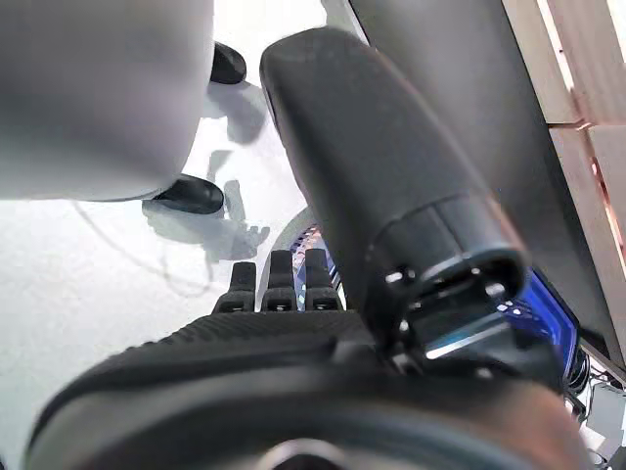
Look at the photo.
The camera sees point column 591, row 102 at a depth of 0.290 m.
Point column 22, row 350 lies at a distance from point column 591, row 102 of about 0.864 m.
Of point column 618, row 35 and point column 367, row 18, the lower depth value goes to point column 618, row 35.
